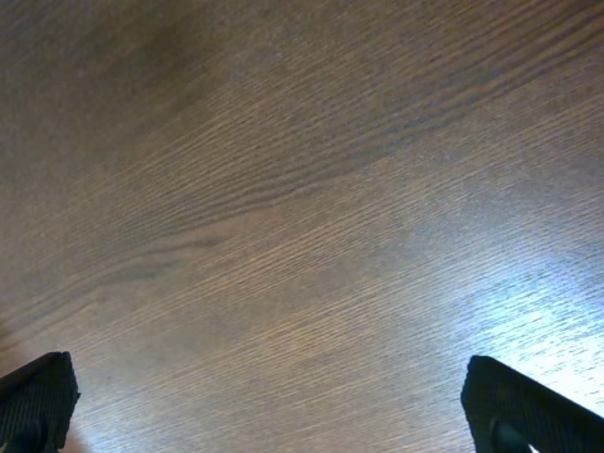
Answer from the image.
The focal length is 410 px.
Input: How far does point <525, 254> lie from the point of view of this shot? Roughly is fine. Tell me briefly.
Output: Point <525, 254> lies at roughly 25 cm from the camera.
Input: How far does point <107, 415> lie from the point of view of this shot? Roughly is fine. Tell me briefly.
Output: Point <107, 415> lies at roughly 30 cm from the camera.
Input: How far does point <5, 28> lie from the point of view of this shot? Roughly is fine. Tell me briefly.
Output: Point <5, 28> lies at roughly 25 cm from the camera.
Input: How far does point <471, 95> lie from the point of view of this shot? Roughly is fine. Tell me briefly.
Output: Point <471, 95> lies at roughly 24 cm from the camera.
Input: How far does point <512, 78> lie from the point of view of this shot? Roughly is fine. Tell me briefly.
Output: Point <512, 78> lies at roughly 24 cm from the camera.
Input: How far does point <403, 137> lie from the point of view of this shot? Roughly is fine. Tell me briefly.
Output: Point <403, 137> lies at roughly 25 cm from the camera.
